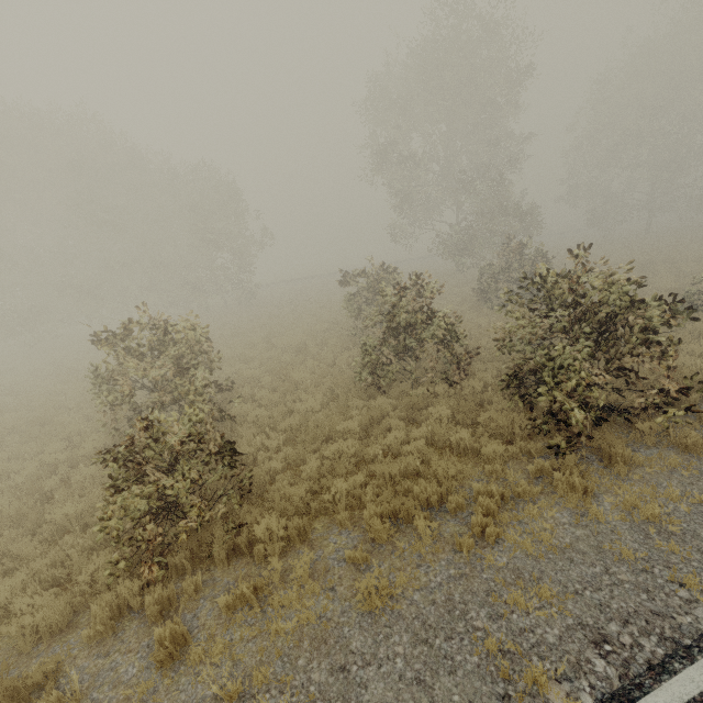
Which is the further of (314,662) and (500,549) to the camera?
(500,549)

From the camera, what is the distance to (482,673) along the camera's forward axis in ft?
12.4

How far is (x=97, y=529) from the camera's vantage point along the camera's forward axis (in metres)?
4.86

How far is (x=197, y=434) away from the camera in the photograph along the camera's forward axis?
565 cm

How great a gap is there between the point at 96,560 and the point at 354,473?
181 inches

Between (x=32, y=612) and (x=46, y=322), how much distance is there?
89.4 ft

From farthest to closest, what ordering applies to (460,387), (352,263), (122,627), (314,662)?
1. (352,263)
2. (460,387)
3. (122,627)
4. (314,662)

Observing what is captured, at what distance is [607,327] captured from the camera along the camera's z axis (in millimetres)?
6855

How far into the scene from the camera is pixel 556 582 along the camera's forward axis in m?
4.58

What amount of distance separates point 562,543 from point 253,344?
15.3m

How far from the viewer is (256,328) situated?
21.5 m

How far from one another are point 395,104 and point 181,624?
99.2 ft

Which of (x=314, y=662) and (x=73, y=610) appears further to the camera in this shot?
(x=73, y=610)

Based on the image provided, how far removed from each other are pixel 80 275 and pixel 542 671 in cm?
3279

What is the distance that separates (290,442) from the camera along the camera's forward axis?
9.06 metres

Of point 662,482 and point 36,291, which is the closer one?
point 662,482

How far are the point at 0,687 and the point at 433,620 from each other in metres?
4.95

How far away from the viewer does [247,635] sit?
4547 mm

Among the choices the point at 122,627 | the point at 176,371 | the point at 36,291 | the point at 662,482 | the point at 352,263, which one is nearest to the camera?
the point at 122,627

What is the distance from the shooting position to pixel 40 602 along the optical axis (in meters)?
5.20

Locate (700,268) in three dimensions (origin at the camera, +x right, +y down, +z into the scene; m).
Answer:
(18.14, -4.31, 18.28)

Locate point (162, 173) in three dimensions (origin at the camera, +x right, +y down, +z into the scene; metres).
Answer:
(-14.34, -13.50, 26.59)

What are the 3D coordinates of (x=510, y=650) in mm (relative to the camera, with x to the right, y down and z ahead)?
(1781, 3358, 3943)
